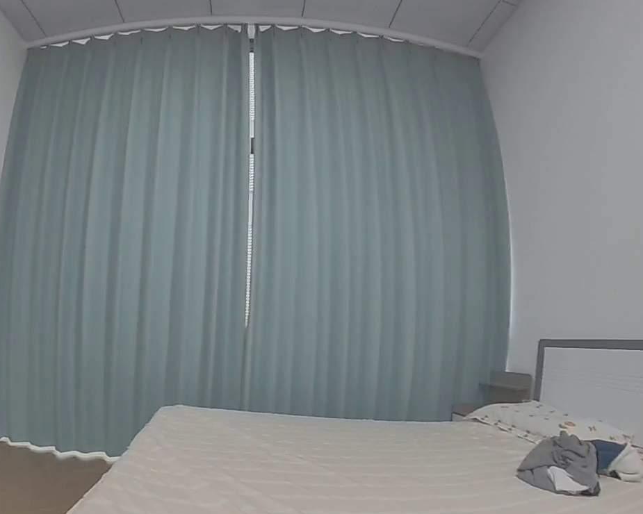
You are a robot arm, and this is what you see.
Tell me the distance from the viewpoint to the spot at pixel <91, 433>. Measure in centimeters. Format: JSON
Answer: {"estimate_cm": 156.9}
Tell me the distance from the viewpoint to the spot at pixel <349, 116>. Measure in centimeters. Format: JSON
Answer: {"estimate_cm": 238.3}
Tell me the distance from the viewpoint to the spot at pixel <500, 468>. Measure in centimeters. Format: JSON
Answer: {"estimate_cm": 103.0}
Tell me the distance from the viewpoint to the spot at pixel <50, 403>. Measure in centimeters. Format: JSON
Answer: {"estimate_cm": 154.2}
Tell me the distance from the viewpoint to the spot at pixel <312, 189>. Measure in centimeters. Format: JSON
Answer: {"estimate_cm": 219.9}
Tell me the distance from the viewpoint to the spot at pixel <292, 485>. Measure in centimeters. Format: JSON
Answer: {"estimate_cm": 73.1}
